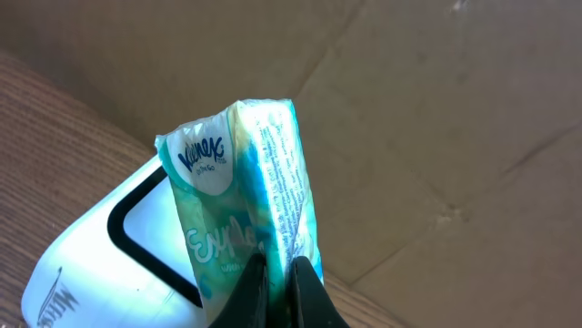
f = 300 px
the white barcode scanner near 91,272 depth estimate ... 4.9 inches
lens-to-cardboard wall near 436,108 distance ... 7.4 inches
the point at 545,186 depth ... 7.5 inches
distance from camera to the point at 567,200 ... 7.5 inches
distance from camera to the point at 106,193 ... 8.3 inches
Euclidean the cardboard wall near 436,108–the white barcode scanner near 91,272 ... 8.1 inches
the point at 44,307/the point at 298,67 farther from lens ... the point at 298,67
the point at 460,172 observed depth ... 8.0 inches
